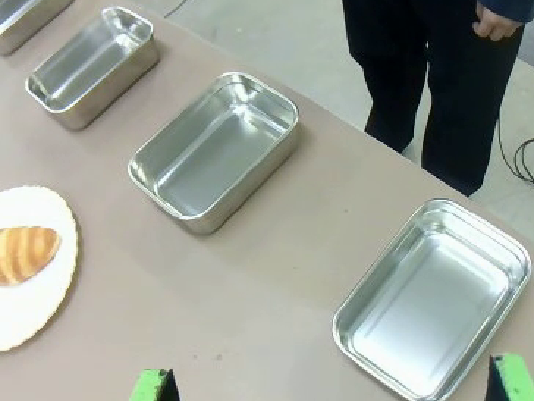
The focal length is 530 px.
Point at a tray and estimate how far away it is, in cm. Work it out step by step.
Pixel: (415, 323)
Edge pixels: (379, 259), (487, 340)
Span in the image = √((487 - 379)² + (340 - 259)²) = 135 px
True span ≈ 13.6 cm
Depth = focal length × true span / span in the image = 530 × 13.6 / 135 = 53.4 cm
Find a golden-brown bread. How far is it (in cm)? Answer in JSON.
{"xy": [15, 254], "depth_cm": 56.3}
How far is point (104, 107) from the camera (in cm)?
67.1
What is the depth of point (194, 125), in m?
0.614
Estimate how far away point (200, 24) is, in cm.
201.4
